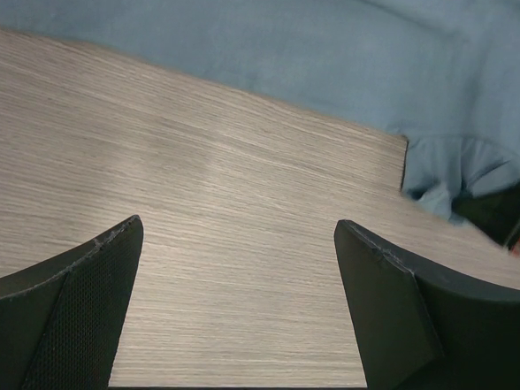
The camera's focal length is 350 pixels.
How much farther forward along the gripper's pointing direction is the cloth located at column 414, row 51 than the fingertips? 24.5 centimetres.
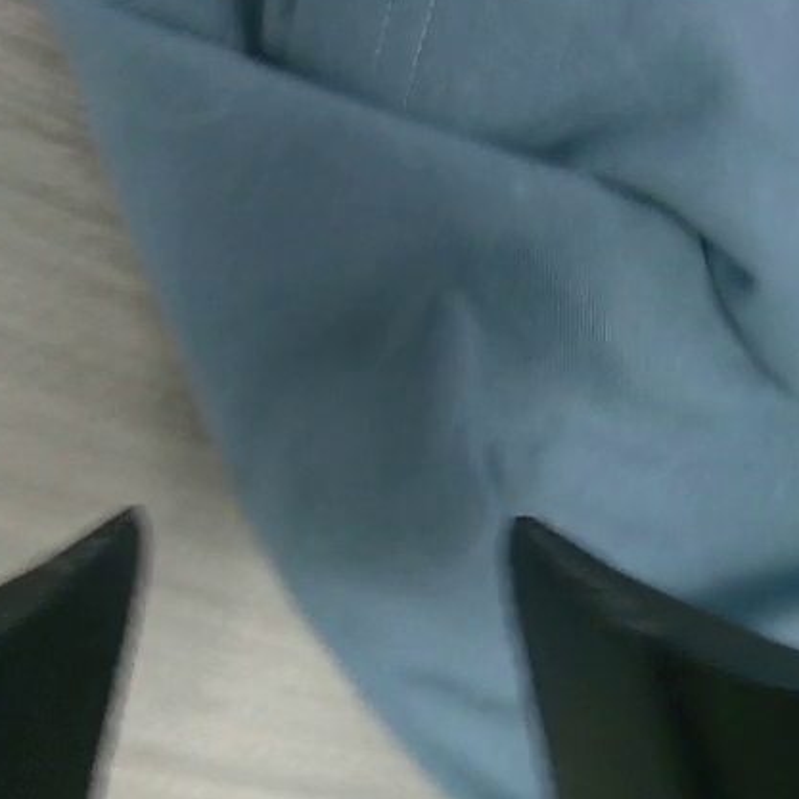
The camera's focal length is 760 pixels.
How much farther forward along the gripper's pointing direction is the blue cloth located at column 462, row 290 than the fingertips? 4.6 centimetres.
